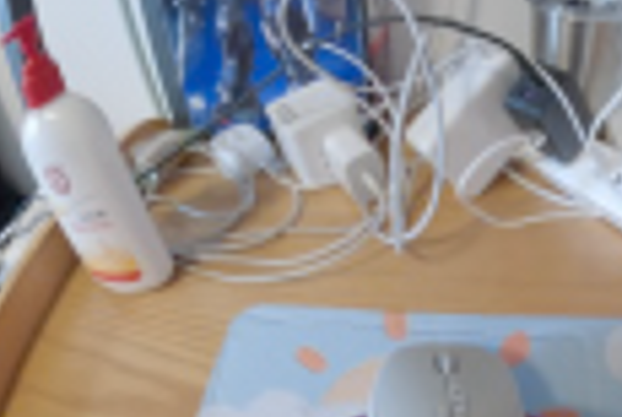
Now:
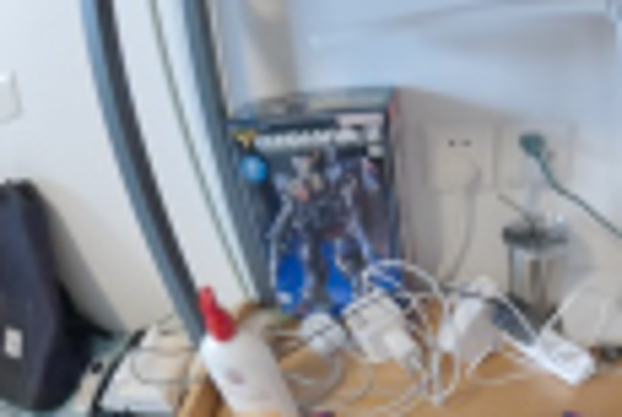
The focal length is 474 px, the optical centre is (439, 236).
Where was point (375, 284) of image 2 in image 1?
[323, 66]
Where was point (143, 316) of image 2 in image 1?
hidden
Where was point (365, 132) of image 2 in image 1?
out of view
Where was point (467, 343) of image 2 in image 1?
[459, 142]
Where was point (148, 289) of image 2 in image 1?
hidden
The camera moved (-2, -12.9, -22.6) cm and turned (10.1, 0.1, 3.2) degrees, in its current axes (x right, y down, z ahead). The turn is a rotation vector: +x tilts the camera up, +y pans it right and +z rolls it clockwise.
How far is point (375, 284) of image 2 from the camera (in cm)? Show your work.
Match in image 1: (323, 66)
Lens distortion: too large to triangulate
Depth ~ 61.1 cm
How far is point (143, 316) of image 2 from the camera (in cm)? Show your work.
Match in image 1: hidden, so can't triangulate
Depth ~ 81.4 cm
